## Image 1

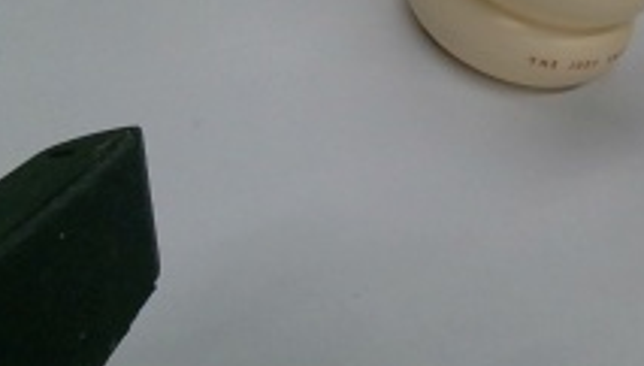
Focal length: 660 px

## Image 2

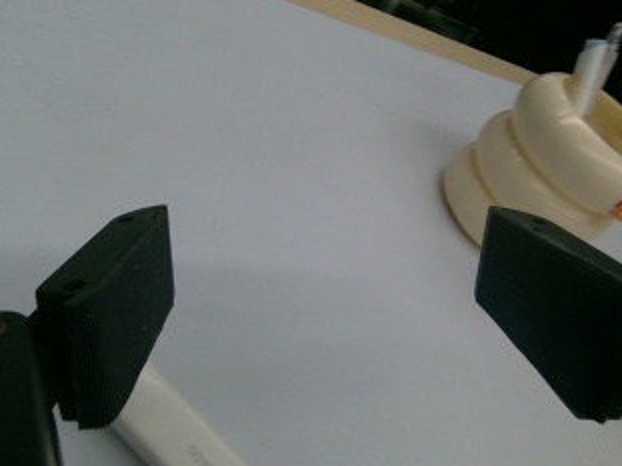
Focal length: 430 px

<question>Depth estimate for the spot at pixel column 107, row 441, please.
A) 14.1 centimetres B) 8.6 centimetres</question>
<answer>A</answer>
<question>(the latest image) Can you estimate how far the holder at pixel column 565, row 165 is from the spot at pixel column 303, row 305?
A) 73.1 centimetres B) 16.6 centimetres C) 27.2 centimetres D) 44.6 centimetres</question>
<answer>B</answer>
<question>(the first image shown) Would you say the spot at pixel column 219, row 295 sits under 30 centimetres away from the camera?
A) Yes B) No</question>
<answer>A</answer>
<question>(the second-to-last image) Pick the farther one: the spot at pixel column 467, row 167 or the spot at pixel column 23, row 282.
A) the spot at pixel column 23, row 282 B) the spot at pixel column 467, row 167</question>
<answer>B</answer>
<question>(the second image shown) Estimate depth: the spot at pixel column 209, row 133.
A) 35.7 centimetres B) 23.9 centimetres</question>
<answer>B</answer>
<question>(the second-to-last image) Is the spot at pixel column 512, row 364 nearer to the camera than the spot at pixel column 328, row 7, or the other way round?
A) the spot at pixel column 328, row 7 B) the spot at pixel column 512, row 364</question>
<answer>B</answer>
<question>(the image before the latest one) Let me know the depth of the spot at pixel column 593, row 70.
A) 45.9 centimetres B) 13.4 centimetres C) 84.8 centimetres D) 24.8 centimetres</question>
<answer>D</answer>
